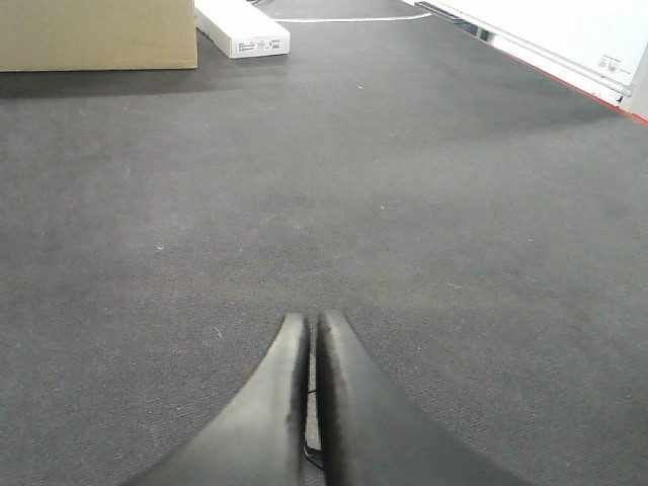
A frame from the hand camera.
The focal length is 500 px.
In this image, the depth of pixel (436, 260) is roughly 56.0 cm.
Along the camera's viewing axis, pixel (419, 130) is 84.7 cm out.
The z-distance from the camera to pixel (581, 170) is 76.6 cm.
For pixel (460, 32) versus pixel (118, 64), the deeper object is pixel (460, 32).
